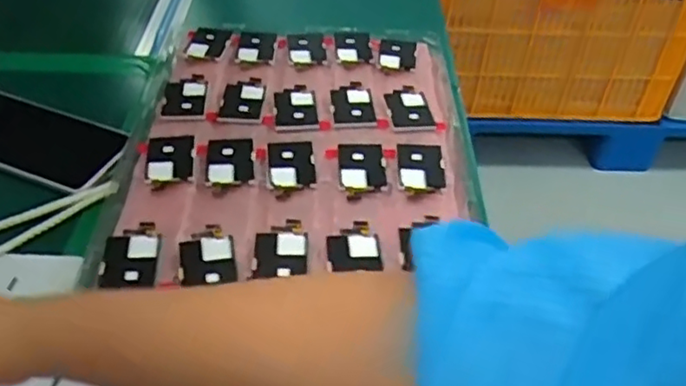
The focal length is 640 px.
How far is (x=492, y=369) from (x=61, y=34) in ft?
2.94

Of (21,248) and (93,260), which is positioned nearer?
(93,260)

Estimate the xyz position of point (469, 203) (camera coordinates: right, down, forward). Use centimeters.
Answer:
(8.9, 0.7, 45.5)

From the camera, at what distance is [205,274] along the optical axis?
389mm

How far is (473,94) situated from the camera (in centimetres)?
143.3

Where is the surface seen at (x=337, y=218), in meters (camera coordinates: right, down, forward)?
(-0.004, 0.017, 0.428)

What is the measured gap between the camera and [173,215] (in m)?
0.43

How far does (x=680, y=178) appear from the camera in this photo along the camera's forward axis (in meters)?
1.66

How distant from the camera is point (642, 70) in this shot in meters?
1.48

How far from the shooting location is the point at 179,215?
0.43 meters

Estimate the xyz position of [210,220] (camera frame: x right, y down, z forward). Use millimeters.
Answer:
(-88, 18, 426)

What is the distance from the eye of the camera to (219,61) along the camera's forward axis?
21.55 inches

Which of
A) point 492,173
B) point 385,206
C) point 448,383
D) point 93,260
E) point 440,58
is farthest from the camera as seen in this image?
point 492,173

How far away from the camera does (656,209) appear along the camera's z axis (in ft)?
5.52

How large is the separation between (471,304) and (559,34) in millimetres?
1247

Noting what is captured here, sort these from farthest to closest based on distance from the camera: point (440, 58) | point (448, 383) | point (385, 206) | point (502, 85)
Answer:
point (502, 85) > point (440, 58) > point (385, 206) > point (448, 383)

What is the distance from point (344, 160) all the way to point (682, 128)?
140.1 cm

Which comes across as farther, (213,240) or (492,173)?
(492,173)

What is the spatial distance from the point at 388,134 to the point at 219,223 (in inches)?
5.81

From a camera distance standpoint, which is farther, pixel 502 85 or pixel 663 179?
pixel 663 179

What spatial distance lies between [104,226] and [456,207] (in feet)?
0.78

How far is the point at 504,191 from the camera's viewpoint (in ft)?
5.33

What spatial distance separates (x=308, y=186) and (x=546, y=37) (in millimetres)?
1081
